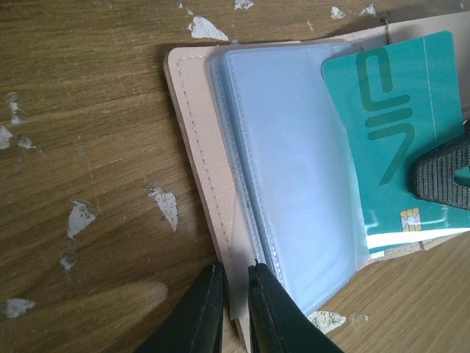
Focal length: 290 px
- Should you shift left or right to be lined up with the beige card holder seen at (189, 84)?
- Left, as far as I can tell.
- Approach-axis distance from fingertips to the teal credit card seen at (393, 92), please.
- Something like 44 mm.
- In this picture, how far from the camera is the beige card holder?
- Depth: 89 mm.
- In the wrist camera image, does the gripper need to move up or down to point straight at the beige card holder?
- The gripper should go up.
- right of the claw: the teal credit card? Answer yes or no.
- Yes.
- In the end effector frame, what up/down move lines me up with the teal credit card?
- Around 55 mm up, I think.
